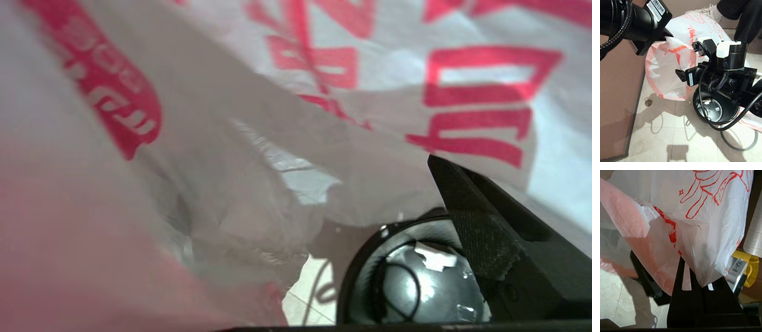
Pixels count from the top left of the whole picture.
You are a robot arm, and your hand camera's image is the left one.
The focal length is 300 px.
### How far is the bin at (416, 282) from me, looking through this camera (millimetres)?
518

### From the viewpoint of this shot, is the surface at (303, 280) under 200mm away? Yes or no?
No

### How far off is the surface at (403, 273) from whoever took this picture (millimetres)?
526

